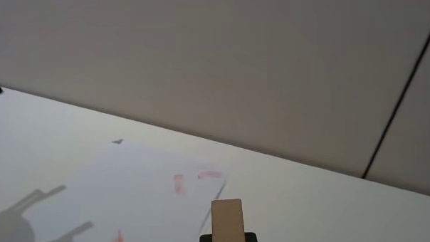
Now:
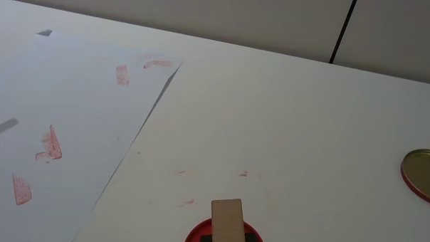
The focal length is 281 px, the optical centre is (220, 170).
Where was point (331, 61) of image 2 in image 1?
[364, 177]
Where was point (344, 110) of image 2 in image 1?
[382, 229]
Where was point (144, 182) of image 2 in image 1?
out of view
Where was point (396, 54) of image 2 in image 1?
[427, 176]
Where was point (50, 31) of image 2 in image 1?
[121, 140]
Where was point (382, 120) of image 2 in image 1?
[420, 241]
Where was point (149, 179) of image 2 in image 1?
out of view
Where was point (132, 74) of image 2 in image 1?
[188, 183]
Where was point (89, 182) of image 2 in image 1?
out of view
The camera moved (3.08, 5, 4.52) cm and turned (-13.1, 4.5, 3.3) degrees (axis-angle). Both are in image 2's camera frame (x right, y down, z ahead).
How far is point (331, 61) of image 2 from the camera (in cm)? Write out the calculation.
In image 1: (364, 177)
Lens distortion: small
With the camera's turn undone = (364, 177) rotated by (13.1, -4.5, -3.3) degrees = (338, 105)
Disparity in y = 105 − 61 = 44 px
Pixels from centre = 105 − 170 = -65 px
Depth = (focal length × move down − pixels from centre × move ahead) / disparity = (281 × 5 − (-65) × 4.52) / 44 = (1405 − (-293.8)) / 44 = 1698.8 / 44 = 38.6 cm
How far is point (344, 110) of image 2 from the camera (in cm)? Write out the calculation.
In image 1: (382, 229)
Lens distortion: small
With the camera's turn undone = (382, 229) rotated by (13.1, -4.5, -3.3) degrees = (352, 155)
Disparity in y = 155 − 110 = 45 px
Pixels from centre = 155 − 170 = -15 px
Depth = (focal length × move down − pixels from centre × move ahead) / disparity = (281 × 5 − (-15) × 4.52) / 45 = (1405 − (-67.8)) / 45 = 1472.8 / 45 = 32.7 cm
